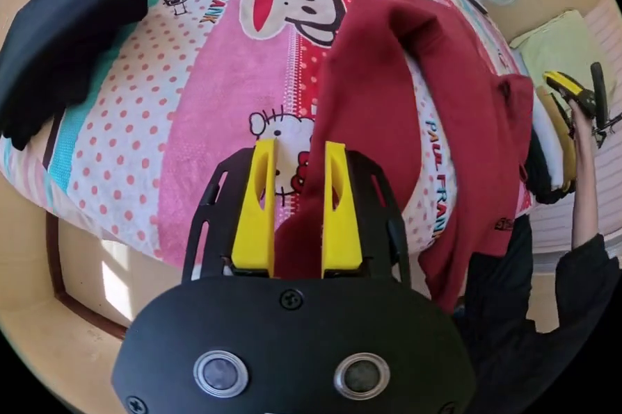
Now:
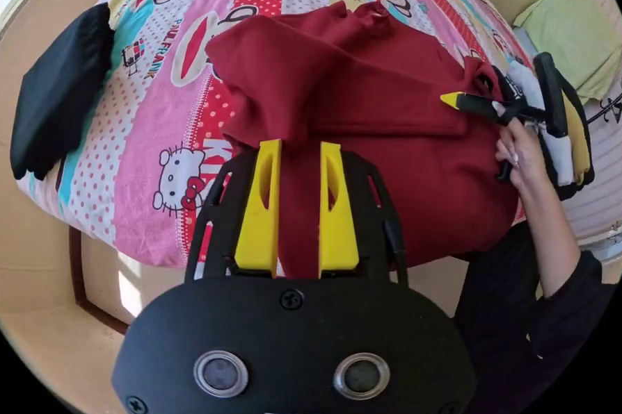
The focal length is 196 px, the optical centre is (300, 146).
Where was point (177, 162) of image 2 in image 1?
[277, 133]
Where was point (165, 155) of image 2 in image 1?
[258, 120]
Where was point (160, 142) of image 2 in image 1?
[245, 101]
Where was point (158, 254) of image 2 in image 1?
hidden
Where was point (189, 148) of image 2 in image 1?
[294, 114]
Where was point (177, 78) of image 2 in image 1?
[250, 30]
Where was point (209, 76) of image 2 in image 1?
[295, 35]
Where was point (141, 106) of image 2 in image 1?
[202, 53]
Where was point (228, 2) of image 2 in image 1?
out of view
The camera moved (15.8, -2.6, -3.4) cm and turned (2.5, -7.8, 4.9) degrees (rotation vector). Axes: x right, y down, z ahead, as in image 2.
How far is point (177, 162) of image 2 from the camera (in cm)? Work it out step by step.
Same point in image 1: (277, 133)
Lens distortion: too large to triangulate
Depth ≈ 21.7 cm
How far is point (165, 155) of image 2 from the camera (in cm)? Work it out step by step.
Same point in image 1: (258, 120)
Lens distortion: too large to triangulate
Depth ≈ 22.0 cm
